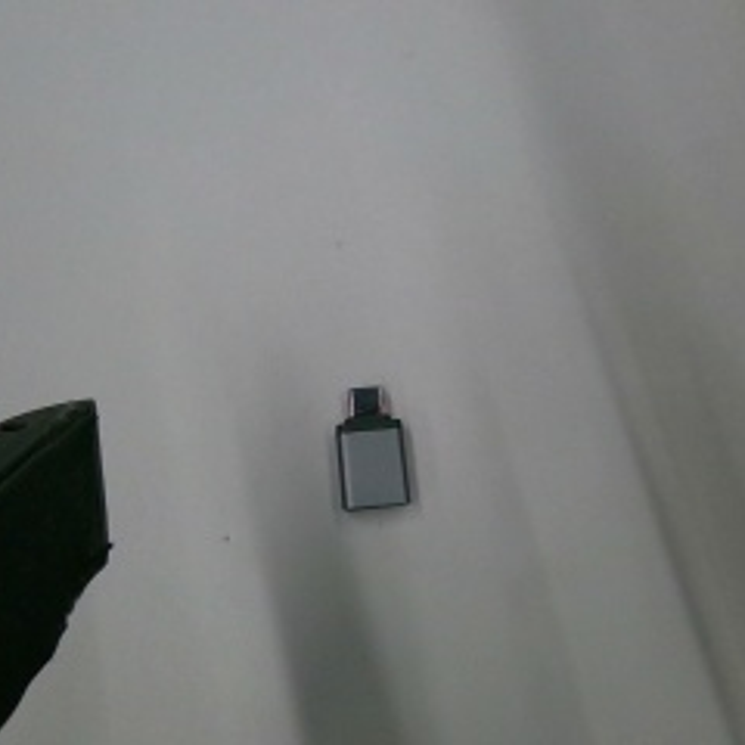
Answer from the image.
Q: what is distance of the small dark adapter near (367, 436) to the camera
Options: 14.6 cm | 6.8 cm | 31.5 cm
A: 14.6 cm
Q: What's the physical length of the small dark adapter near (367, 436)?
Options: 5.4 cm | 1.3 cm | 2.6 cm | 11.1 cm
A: 2.6 cm
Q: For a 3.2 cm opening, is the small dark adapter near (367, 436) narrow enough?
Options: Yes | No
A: Yes
